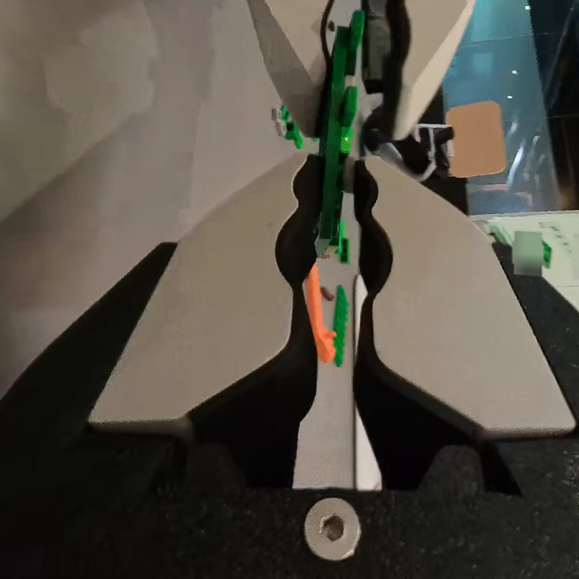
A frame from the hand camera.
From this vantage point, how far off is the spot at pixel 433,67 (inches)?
5.2 in
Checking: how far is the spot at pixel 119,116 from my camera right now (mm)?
147 mm
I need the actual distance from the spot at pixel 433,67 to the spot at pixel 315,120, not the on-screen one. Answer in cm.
4.0 cm
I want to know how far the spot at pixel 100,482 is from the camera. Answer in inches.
2.5 in
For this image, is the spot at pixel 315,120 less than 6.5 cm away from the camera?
no
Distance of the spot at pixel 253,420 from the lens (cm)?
7.3 cm
